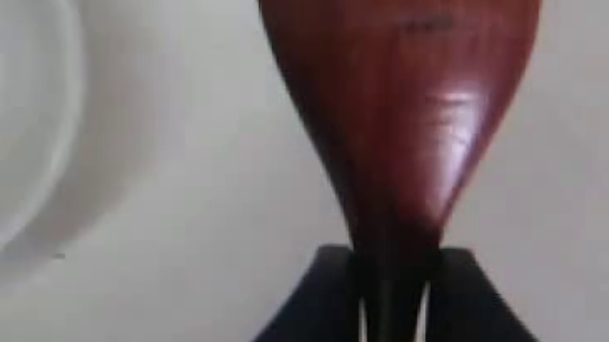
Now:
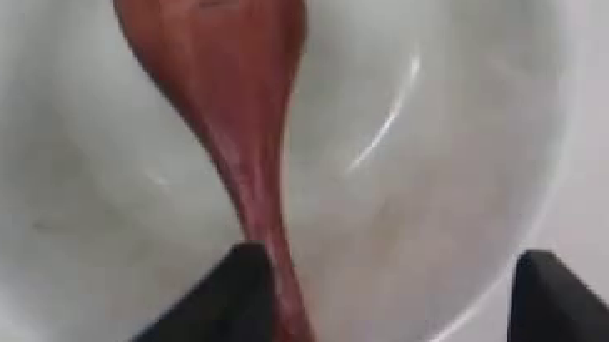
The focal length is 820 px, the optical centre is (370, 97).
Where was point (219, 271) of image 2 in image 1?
on the gripper
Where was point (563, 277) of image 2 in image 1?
on the gripper
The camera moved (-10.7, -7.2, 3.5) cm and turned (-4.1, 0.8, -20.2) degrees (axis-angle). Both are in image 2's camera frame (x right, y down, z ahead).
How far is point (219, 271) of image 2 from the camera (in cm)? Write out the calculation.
Match in image 1: it moves with the camera, so can't triangulate
Depth ≈ 11.0 cm
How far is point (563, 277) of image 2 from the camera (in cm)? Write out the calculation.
Match in image 1: it moves with the camera, so can't triangulate
Depth ≈ 11.0 cm
